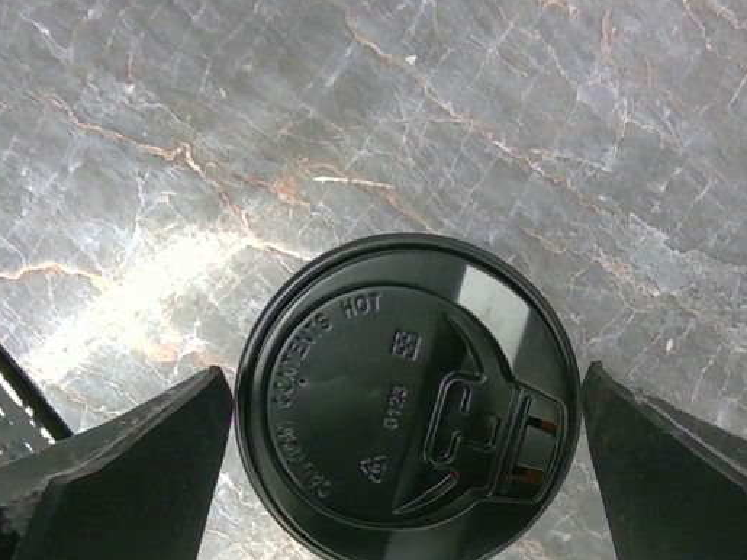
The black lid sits 10 millimetres from the gripper's fingertips.
